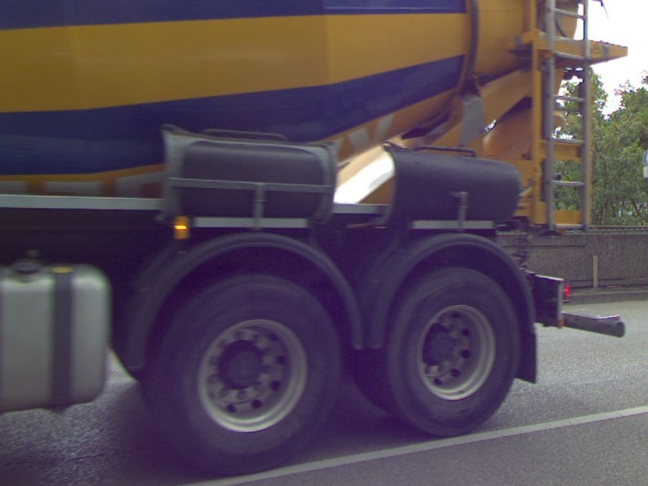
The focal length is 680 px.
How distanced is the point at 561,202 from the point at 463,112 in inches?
38.2

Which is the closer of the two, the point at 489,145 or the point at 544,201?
the point at 544,201

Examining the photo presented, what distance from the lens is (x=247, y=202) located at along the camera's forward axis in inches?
160

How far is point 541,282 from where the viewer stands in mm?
4614

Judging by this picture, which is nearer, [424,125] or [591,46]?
[424,125]

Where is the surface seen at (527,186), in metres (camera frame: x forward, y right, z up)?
(4.63, 1.43, 0.38)

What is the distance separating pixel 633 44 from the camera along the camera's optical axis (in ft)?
16.5

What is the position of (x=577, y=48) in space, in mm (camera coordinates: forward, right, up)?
(5231, 2061, 1523)

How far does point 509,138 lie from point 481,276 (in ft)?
4.07

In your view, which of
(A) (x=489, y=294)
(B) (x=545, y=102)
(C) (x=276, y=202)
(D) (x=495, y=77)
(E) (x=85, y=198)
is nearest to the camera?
(E) (x=85, y=198)

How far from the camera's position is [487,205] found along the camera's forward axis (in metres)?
4.57

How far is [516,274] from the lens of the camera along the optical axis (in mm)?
4567

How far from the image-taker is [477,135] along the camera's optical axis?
6019 mm

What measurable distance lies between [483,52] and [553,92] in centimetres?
103

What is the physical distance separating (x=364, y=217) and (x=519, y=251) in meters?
1.57

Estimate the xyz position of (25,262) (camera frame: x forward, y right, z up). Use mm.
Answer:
(3227, -1285, -76)

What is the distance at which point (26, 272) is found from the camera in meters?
3.51

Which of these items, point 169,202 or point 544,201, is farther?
point 544,201

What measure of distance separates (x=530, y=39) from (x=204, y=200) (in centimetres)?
282

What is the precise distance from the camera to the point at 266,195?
13.5 ft

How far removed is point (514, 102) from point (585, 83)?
0.75 m

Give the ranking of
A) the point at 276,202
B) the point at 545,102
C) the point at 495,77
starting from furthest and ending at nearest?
1. the point at 545,102
2. the point at 495,77
3. the point at 276,202

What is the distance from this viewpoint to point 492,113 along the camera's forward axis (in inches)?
213
